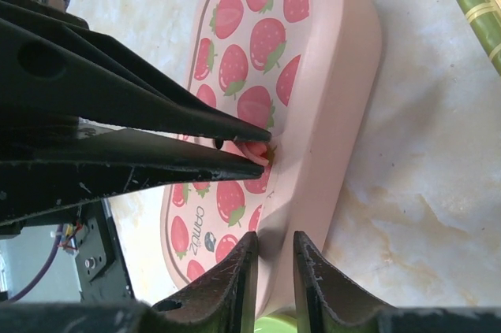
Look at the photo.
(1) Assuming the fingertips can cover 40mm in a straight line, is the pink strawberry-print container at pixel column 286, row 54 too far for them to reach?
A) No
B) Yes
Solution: B)
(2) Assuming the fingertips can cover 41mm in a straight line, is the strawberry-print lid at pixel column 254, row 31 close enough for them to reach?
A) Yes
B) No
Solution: B)
